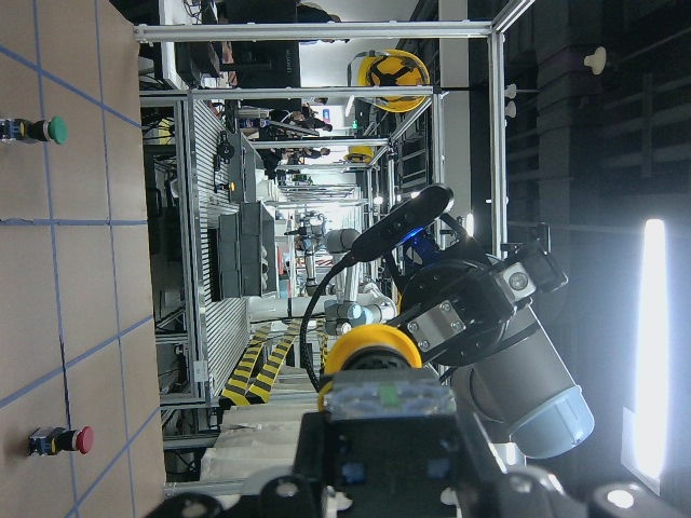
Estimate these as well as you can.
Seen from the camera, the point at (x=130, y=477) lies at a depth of 107.4 centimeters.
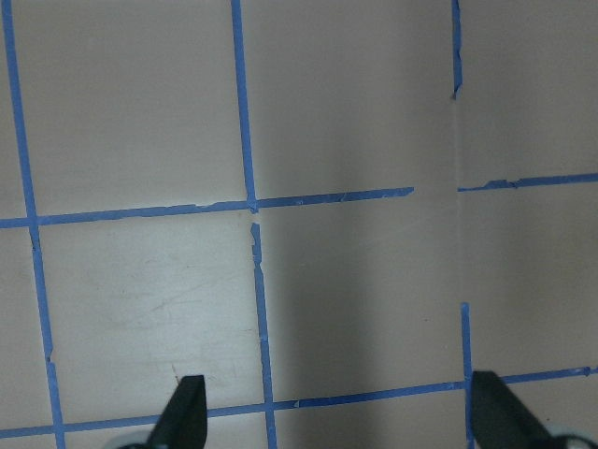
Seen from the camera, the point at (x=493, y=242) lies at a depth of 51.5 centimeters.
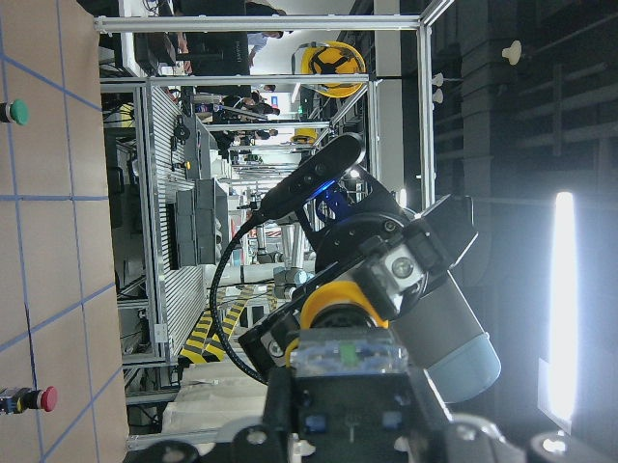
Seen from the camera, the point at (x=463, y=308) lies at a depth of 41.6 centimeters.
